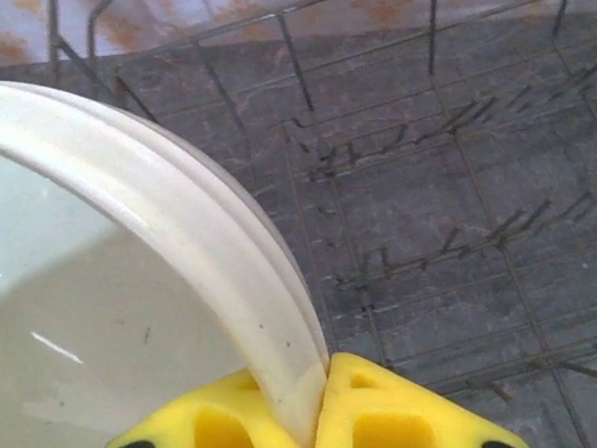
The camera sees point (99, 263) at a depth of 0.115 metres.
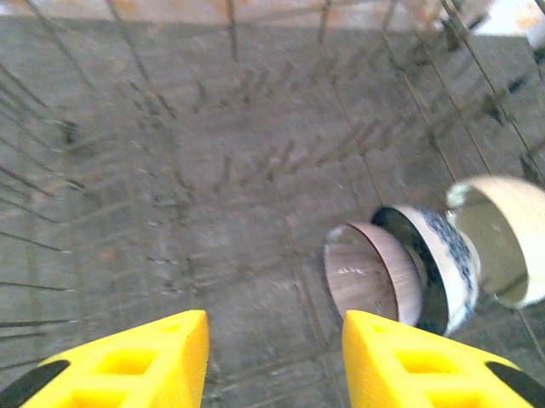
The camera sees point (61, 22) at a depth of 0.474 metres.
